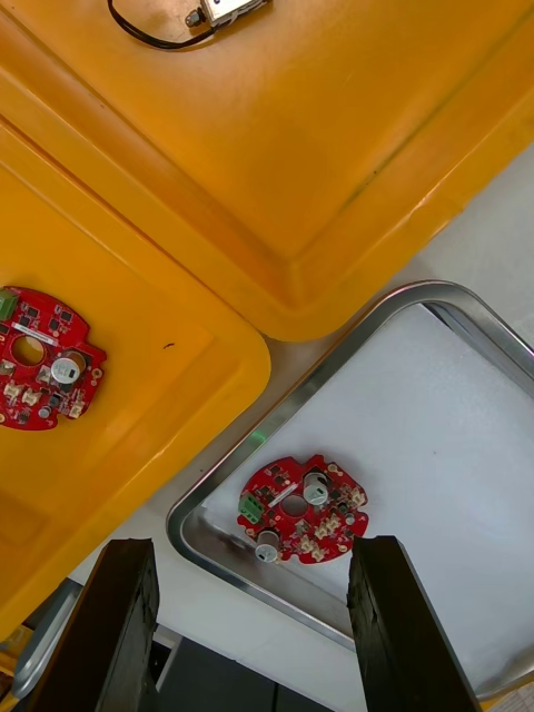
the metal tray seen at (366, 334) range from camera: 236 millimeters
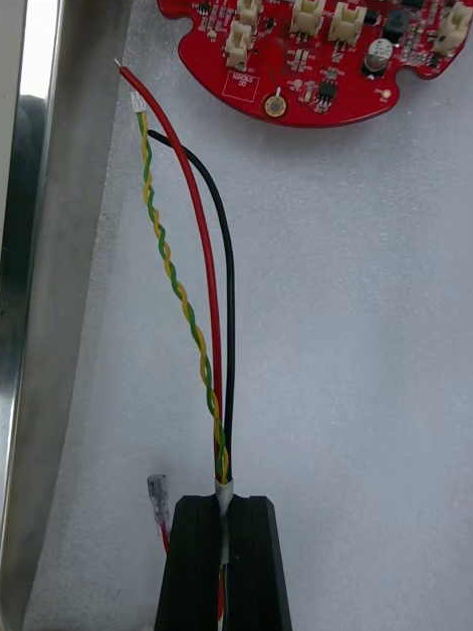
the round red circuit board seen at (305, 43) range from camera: 111 millimeters
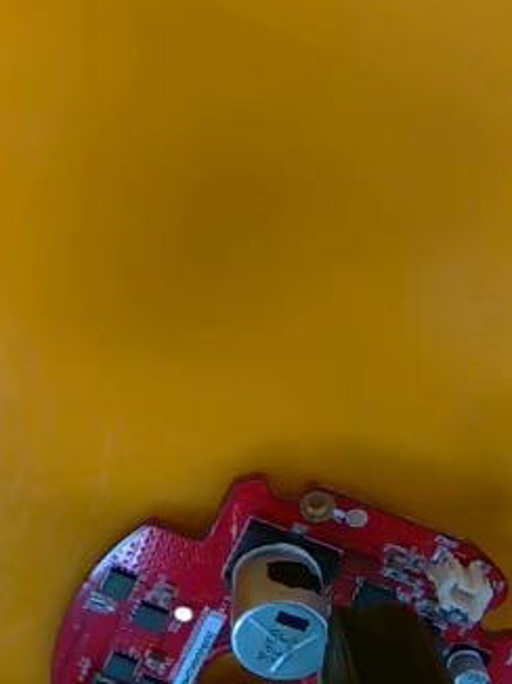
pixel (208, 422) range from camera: 143 millimeters
